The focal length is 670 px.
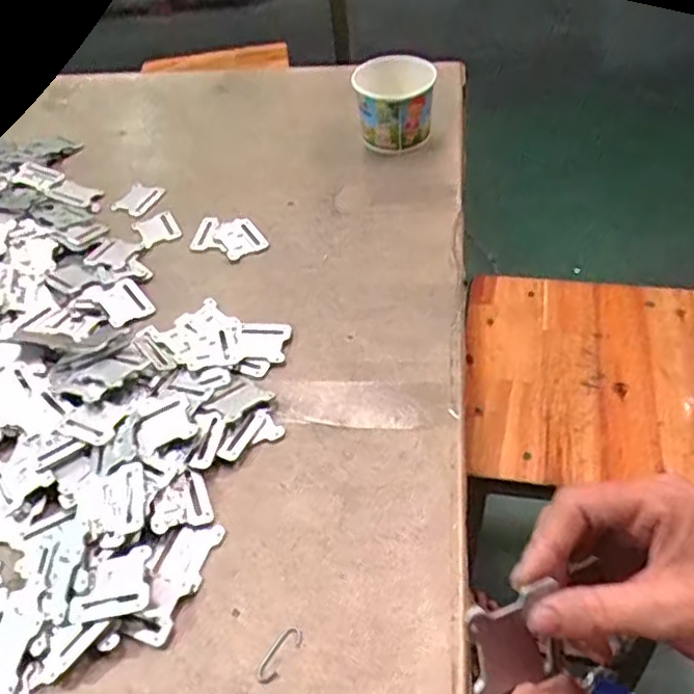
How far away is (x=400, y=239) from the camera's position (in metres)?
0.671

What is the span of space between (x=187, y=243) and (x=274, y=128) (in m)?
0.202

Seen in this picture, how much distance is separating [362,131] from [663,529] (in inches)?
23.10

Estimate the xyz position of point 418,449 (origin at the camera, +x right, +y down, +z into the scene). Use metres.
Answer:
(0.054, 0.078, 0.510)

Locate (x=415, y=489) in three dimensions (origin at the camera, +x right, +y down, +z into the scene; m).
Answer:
(0.050, 0.105, 0.491)

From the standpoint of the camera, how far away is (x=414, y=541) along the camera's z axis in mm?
466

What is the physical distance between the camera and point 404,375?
555 mm

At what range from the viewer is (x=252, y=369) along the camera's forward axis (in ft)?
1.876

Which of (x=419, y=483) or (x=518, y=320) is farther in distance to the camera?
(x=518, y=320)

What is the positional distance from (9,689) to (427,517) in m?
0.287

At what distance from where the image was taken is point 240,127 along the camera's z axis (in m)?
0.812

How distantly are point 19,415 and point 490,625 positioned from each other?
42.5 centimetres

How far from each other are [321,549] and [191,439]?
13.1 centimetres

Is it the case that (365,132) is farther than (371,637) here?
Yes

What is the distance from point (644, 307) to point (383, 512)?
48.6cm

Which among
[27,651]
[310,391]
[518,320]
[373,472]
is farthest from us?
[518,320]

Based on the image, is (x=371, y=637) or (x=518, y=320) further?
(x=518, y=320)

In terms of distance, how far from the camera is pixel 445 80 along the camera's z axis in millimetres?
830

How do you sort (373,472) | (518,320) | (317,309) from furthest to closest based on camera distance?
1. (518,320)
2. (317,309)
3. (373,472)

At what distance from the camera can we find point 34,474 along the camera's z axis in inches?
19.90

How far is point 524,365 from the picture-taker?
0.752 m

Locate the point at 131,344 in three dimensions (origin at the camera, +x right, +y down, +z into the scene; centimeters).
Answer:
(-18.9, -0.2, 58.7)

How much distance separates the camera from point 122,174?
2.567ft
